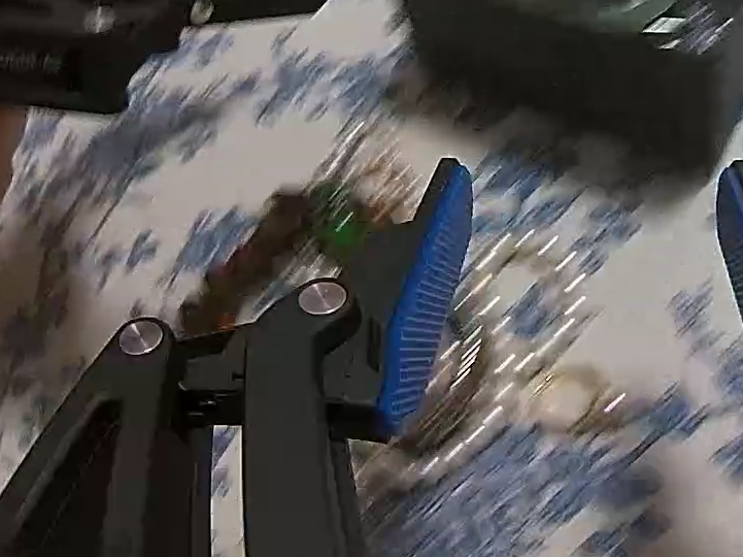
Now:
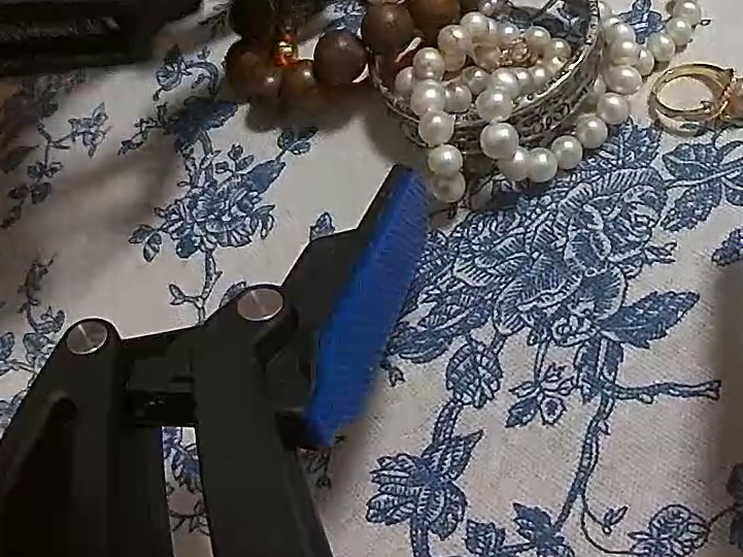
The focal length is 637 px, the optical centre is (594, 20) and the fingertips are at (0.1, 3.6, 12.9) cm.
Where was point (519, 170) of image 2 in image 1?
[410, 479]
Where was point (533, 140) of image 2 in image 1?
[424, 446]
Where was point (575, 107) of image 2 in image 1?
[459, 419]
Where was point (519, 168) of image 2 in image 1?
[410, 478]
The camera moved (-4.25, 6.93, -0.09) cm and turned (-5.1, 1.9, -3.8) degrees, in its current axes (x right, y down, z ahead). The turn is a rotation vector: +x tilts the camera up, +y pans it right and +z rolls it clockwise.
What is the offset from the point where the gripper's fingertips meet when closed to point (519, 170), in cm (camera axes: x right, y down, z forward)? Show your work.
Match in image 1: (410, 479)
Lens distortion: too large to triangulate
Depth ≈ 13.3 cm
Right of the camera = (x − centre x) × depth ÷ focal length = (519 − 594) × 13.3 ÷ 637 = -1.6 cm
Down from the camera = (y − centre y) × depth ÷ focal length = (170 − 20) × 13.3 ÷ 637 = 3.1 cm
Offset = (right, down, depth) − fingertips = (-1.6, 3.1, 13.3) − (0.1, 3.6, 12.9) = (-1.7, -0.5, 0.4) cm
Between the fingers? yes
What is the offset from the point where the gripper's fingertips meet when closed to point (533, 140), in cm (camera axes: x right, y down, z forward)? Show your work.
Match in image 1: (424, 446)
Lens distortion: too large to triangulate
Depth ≈ 14.3 cm
Right of the camera = (x − centre x) × depth ÷ focal length = (533 − 594) × 14.3 ÷ 637 = -1.4 cm
Down from the camera = (y − centre y) × depth ÷ focal length = (140 − 20) × 14.3 ÷ 637 = 2.7 cm
Offset = (right, down, depth) − fingertips = (-1.4, 2.7, 14.3) − (0.1, 3.6, 12.9) = (-1.5, -0.9, 1.4) cm
Between the fingers? no
